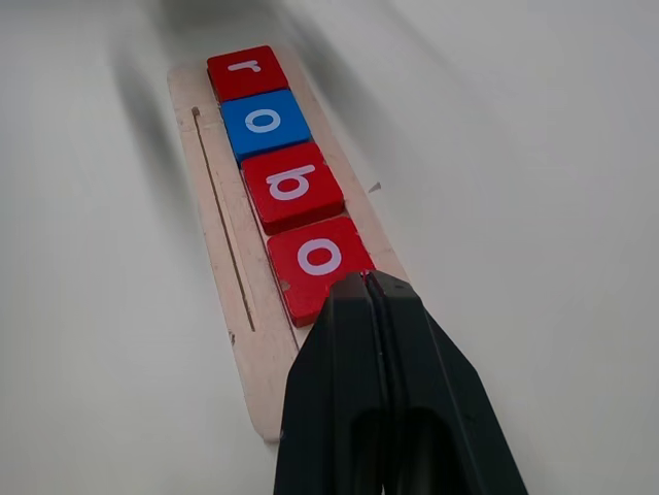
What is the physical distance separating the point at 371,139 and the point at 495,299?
8.2cm

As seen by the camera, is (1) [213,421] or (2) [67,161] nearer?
(1) [213,421]

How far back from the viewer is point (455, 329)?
0.133 m

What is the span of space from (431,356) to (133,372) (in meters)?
0.098

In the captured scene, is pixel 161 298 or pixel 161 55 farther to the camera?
pixel 161 55

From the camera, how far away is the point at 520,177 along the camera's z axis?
165 mm

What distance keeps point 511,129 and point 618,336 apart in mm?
95

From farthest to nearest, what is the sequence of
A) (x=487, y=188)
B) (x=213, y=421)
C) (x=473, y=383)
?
(x=487, y=188), (x=213, y=421), (x=473, y=383)

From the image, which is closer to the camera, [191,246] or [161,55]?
[191,246]

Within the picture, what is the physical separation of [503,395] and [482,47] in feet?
0.561

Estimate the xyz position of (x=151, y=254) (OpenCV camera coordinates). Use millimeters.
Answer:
(-62, 3, 145)

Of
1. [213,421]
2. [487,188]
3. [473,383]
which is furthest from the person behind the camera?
[487,188]

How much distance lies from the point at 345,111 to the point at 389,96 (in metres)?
0.023

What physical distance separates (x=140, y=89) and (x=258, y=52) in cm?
5.7

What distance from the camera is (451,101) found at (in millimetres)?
187

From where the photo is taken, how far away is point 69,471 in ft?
0.367

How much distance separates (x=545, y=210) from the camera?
15.8 centimetres

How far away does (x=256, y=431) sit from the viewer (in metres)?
0.115

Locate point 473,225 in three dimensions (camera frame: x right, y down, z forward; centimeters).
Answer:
(5.6, -0.8, 15.3)

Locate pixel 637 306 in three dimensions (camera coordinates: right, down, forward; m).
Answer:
(0.109, 0.021, 0.140)

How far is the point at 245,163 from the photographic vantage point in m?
0.147

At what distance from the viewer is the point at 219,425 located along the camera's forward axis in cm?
11.7

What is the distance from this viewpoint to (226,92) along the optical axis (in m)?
0.166
